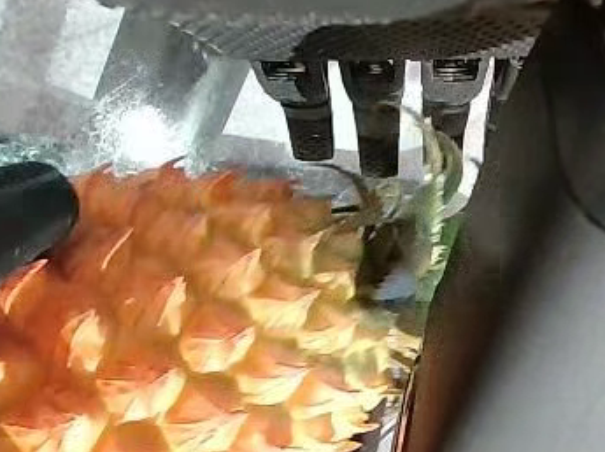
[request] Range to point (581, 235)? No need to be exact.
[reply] Point (581, 235) sits about 5 cm away.
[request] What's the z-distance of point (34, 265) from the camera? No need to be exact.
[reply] Approximately 12 cm.
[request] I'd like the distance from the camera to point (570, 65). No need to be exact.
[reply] Point (570, 65) sits about 5 cm away.
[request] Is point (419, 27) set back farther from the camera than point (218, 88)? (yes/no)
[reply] no
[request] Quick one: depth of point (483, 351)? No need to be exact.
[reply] The depth is 6 cm.
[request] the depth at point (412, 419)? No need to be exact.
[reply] I'd say 8 cm.
